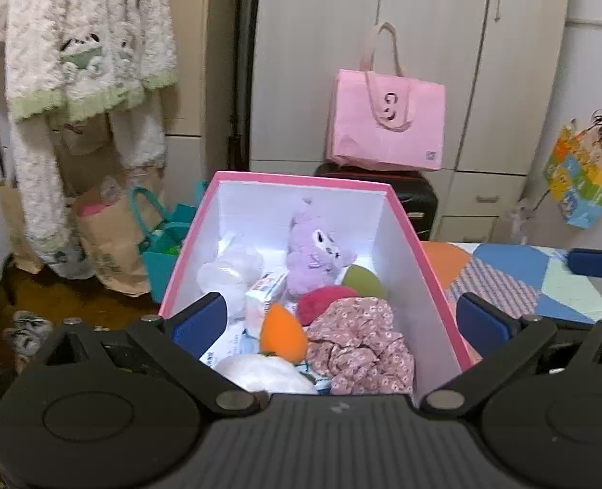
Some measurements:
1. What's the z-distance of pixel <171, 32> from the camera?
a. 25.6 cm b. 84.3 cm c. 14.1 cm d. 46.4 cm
b
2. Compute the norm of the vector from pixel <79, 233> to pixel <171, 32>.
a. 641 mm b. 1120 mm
a
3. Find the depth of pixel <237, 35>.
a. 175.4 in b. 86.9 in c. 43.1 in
c
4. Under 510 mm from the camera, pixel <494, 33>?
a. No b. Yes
a
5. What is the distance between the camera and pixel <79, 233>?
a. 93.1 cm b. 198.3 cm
a
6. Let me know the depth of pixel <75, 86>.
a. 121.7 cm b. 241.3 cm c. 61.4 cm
c
